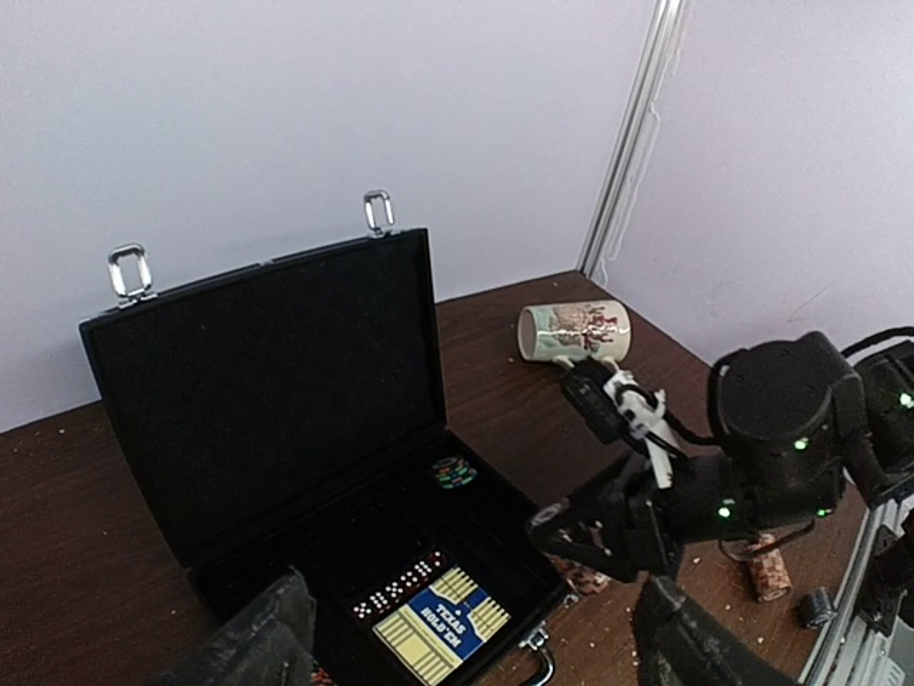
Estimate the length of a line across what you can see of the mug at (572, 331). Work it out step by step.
Physical size ≈ 15.8 cm
Edge pixels: (517, 333), (630, 330)
Size in pixels = √((630 - 517)² + (333 - 330)²) = 113 px
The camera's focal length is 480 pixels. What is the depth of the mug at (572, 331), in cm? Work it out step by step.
Distance from the camera = focal length × physical size / size in pixels = 480 × 15.8 / 113 = 67.1 cm
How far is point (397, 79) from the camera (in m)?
0.49
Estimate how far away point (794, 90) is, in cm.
55.4
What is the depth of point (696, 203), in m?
0.76
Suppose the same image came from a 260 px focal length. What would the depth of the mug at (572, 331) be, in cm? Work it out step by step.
Distance from the camera = focal length × physical size / size in pixels = 260 × 15.8 / 113 = 36.4 cm
